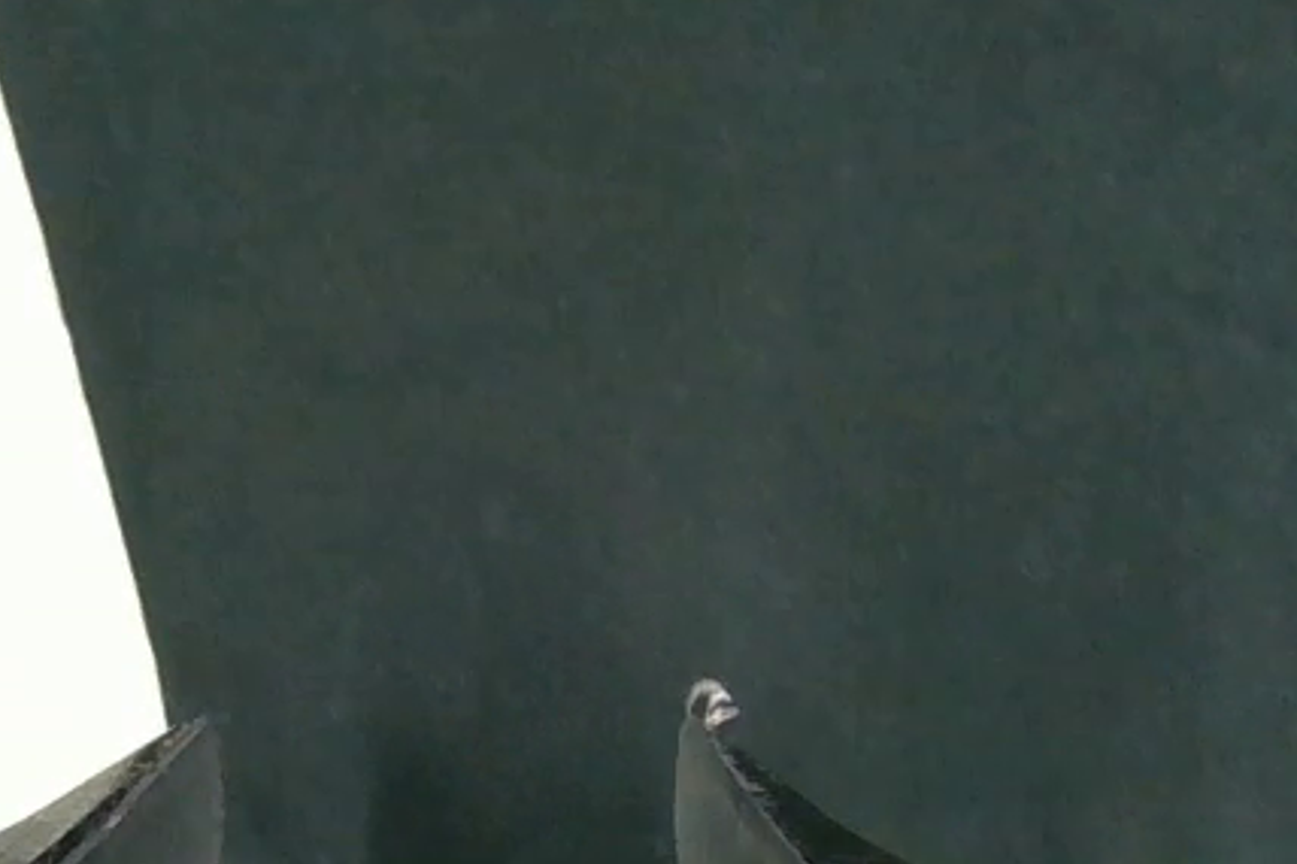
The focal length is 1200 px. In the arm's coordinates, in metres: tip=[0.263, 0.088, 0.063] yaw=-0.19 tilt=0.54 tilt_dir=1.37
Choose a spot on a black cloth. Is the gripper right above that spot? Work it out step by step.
Black cloth: at (856, 304)
Going straight down, the gripper lands at: (455, 610)
Offset right in the picture ~ 0.062 m
Offset up in the picture ~ 0.050 m
Picture right, in the arm's axes = (cos(yaw), sin(yaw)) = (cos(-0.19), sin(-0.19)) = (0.982, -0.189)
Picture up, in the arm's axes = (-sin(yaw), cos(yaw)) = (0.189, 0.982)
Move = offset right * picture right + offset up * picture up = 0.062 * (0.982, -0.189) + 0.050 * (0.189, 0.982) = (0.070, 0.037) m
Goal = tip + move = (0.263, 0.088) + (0.070, 0.037) = (0.333, 0.125) m
Distance to move = sqrt(0.070**2 + 0.037**2) = 0.079 m
Lined up (within 0.02 m)? 0.079 >= 0.02, so no
